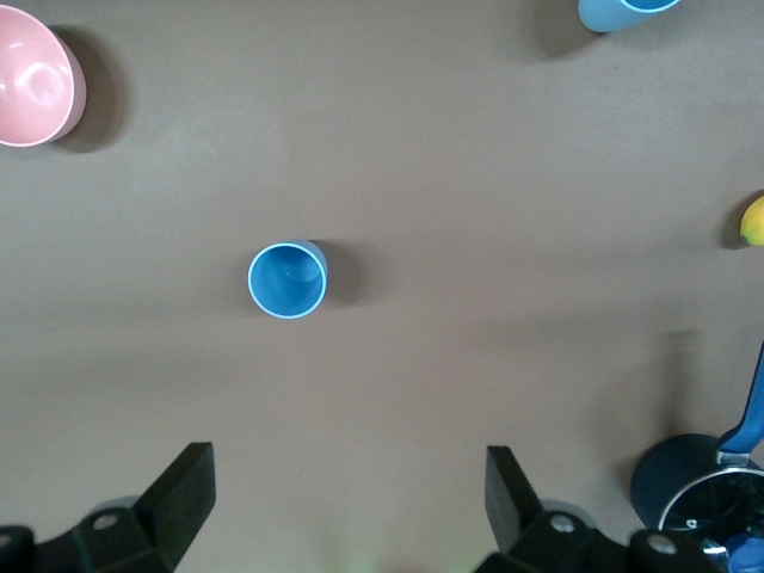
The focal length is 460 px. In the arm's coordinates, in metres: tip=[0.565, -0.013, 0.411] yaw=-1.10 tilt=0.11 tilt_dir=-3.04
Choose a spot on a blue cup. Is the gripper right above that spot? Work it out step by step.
Blue cup: at (288, 271)
Spot straight below the gripper: (385, 264)
Error right in the image ~ -0.120 m
Error up in the image ~ -0.006 m
Image right, in the arm's axes = (cos(yaw), sin(yaw)) = (cos(-1.10), sin(-1.10)) = (0.454, -0.891)
Image up, in the arm's axes = (-sin(yaw), cos(yaw)) = (0.891, 0.454)
Move = error right * image right + error up * image up = -0.120 * (0.454, -0.891) + (-0.006) * (0.891, 0.454) = (-0.060, 0.104) m
Target = tip + move = (0.565, -0.013) + (-0.060, 0.104) = (0.505, 0.091) m
Distance to move = sqrt((-0.060)**2 + 0.104**2) = 0.120 m
Lined up (within 0.02 m)? 0.120 >= 0.02, so no
